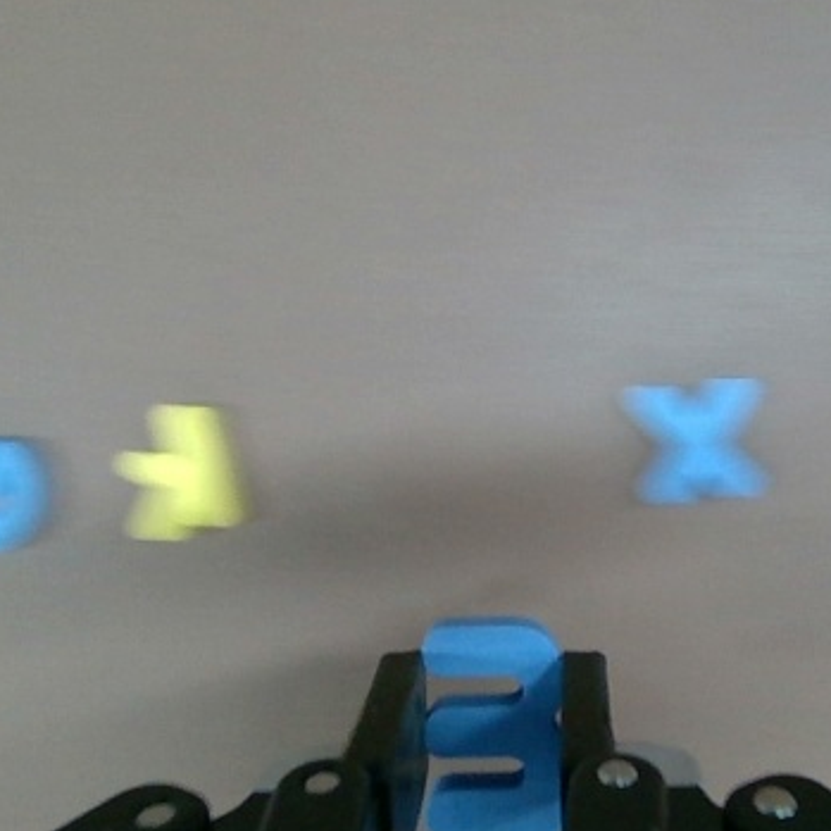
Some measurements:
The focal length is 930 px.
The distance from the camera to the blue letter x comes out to 0.237 meters.
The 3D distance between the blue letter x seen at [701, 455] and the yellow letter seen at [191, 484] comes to 0.133 meters.
